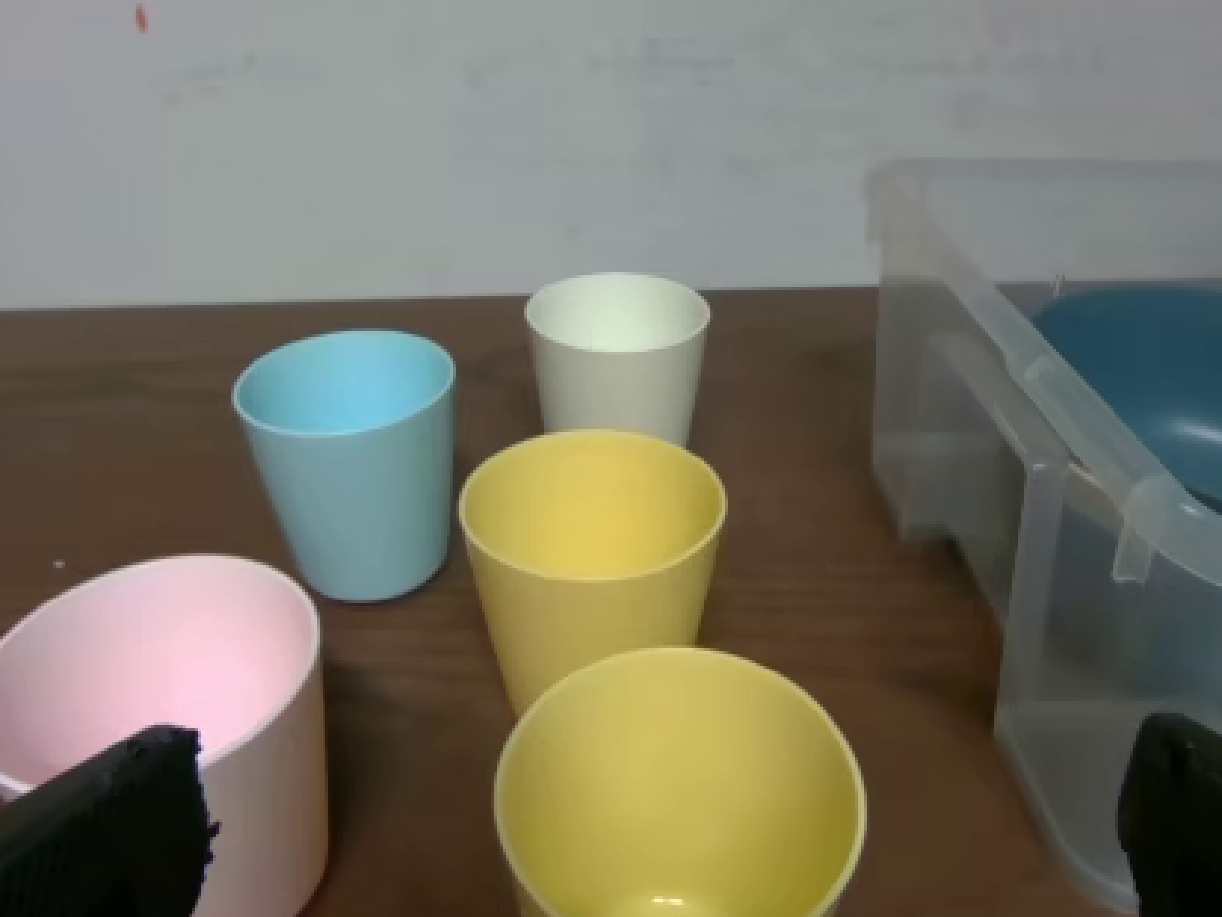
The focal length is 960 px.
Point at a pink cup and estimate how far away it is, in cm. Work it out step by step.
Location: (176, 640)
Opposite edges: (54, 600), (326, 854)
Size in the image = √((326 − 54)² + (854 − 600)²) = 372 px
Actual size ≈ 9.7 cm
Depth = focal length × actual size ÷ size in the image = 960 × 9.7 ÷ 372 = 25.0 cm
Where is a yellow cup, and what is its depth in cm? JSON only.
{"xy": [590, 507], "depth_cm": 31.8}
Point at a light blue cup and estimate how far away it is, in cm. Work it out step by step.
Location: (347, 397)
Opposite edges: (344, 332), (344, 599)
Size in the image = 599 − 332 = 267 px
Actual size ≈ 9.9 cm
Depth = focal length × actual size ÷ size in the image = 960 × 9.9 ÷ 267 = 35.6 cm
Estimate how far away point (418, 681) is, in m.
0.327
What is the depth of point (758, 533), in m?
0.401
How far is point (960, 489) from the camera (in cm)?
35.7
